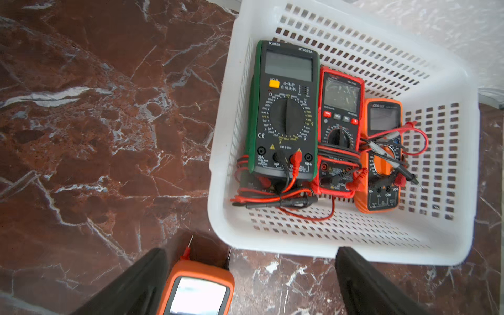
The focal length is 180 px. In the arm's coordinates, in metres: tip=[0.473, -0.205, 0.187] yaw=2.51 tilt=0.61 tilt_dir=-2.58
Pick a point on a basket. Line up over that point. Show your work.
Basket: pixel (272, 241)
Going straight down, the gripper lands at: (231, 221)
Offset right in the picture: about 0.040 m
Offset up in the picture: about -0.020 m
Picture right, in the arm's axes = (cos(yaw), sin(yaw)) = (cos(2.51), sin(2.51)) = (-0.807, 0.590)
Picture up, in the arm's axes = (-sin(yaw), cos(yaw)) = (-0.590, -0.807)
Move = offset right * picture right + offset up * picture up = 0.040 * (-0.807, 0.590) + (-0.020) * (-0.590, -0.807) = (-0.020, 0.040) m
New position = tip + move = (0.473, -0.205) + (-0.020, 0.040) = (0.453, -0.165) m
Length of the move = sqrt((-0.020)^2 + 0.040^2) = 0.045 m
Lined up before the move (within 0.02 m)? 0.045 >= 0.02, so no
